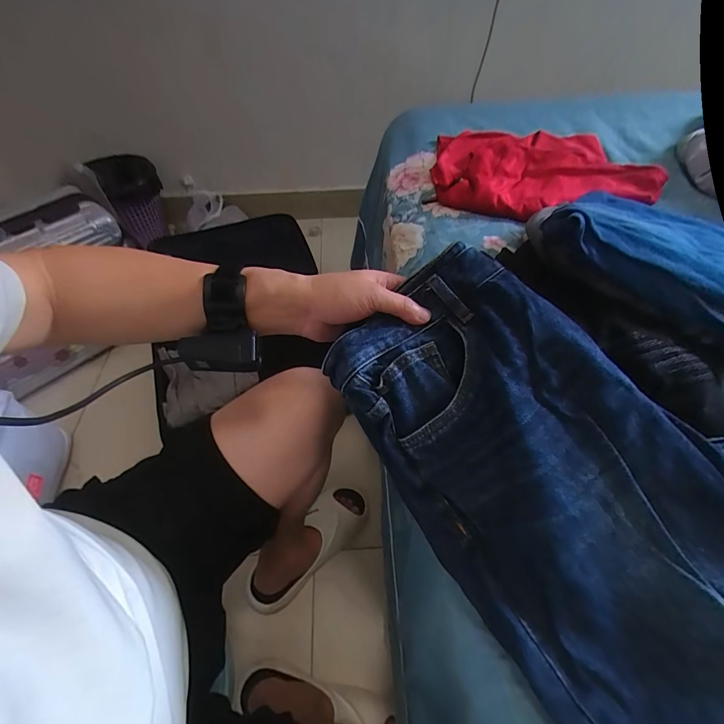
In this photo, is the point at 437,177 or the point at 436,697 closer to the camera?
the point at 436,697

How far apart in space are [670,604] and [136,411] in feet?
3.850

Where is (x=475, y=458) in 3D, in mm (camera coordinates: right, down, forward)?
(98, 83, 331)

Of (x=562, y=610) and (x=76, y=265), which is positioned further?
(x=76, y=265)

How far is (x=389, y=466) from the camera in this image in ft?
1.108

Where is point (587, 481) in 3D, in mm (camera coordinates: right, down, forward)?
(179, 95, 306)

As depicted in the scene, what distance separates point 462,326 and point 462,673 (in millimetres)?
288

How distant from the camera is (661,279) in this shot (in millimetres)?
384

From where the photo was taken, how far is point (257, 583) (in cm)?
68.2

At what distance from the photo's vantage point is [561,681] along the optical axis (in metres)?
0.261

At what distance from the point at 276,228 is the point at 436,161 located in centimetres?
65.2

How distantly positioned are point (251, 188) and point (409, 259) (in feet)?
2.834

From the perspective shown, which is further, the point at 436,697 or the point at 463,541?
the point at 436,697

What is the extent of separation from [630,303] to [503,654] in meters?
0.345

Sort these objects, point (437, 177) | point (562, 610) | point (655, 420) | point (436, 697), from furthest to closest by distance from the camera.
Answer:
point (437, 177) → point (436, 697) → point (655, 420) → point (562, 610)

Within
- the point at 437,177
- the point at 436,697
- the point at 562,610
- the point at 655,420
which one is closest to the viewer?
the point at 562,610

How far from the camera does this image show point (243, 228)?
117.6cm

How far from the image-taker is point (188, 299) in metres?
0.340

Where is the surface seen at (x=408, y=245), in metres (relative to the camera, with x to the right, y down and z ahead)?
(0.073, -0.181, 0.596)

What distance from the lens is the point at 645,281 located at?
387 millimetres

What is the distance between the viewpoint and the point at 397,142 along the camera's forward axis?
2.738 feet

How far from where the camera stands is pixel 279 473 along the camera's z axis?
452mm

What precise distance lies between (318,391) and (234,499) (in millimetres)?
158
